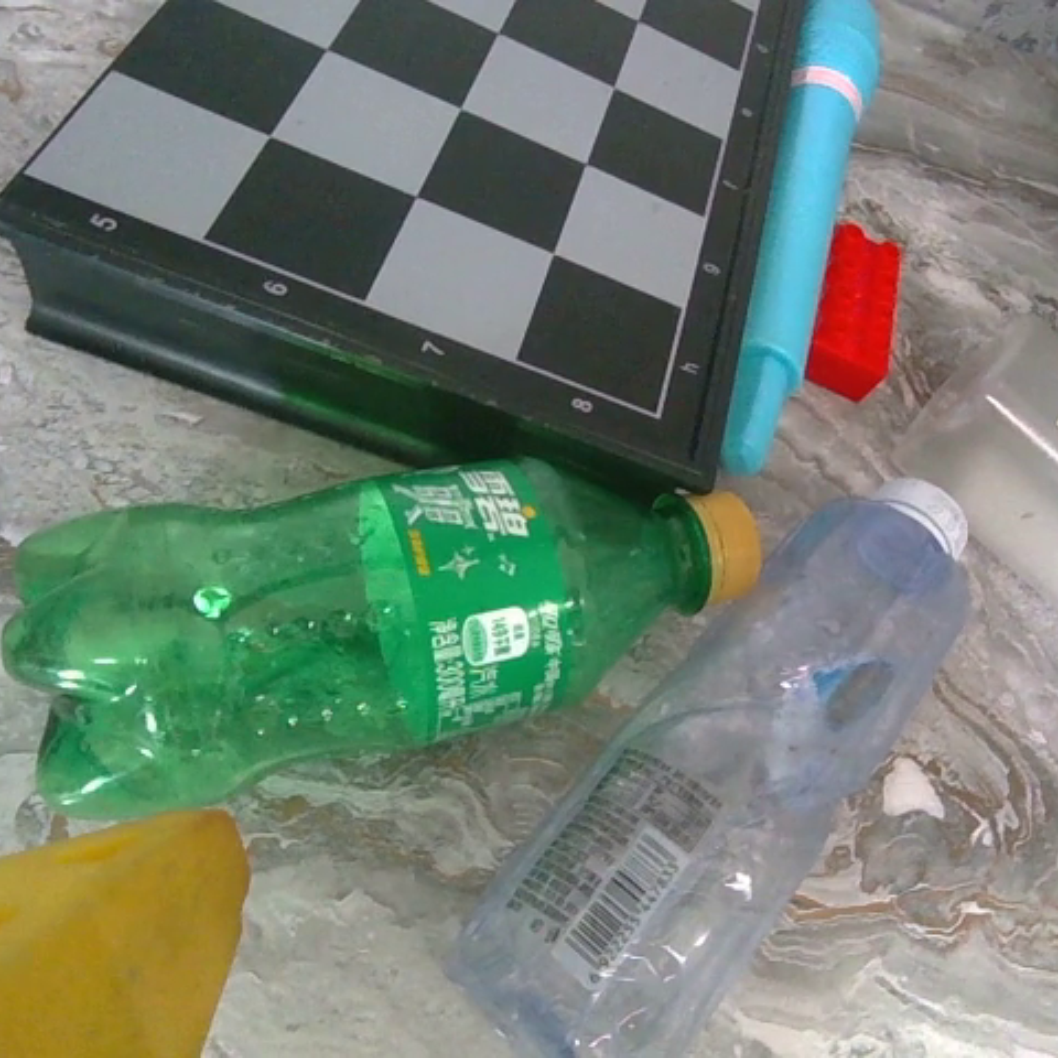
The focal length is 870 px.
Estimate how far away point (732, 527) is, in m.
0.22
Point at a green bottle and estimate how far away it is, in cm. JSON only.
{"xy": [402, 611], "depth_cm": 16.8}
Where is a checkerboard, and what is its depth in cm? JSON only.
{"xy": [486, 199], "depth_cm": 24.2}
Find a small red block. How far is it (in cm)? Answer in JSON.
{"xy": [854, 340], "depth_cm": 30.6}
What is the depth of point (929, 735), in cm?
27.1
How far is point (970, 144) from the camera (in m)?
0.42
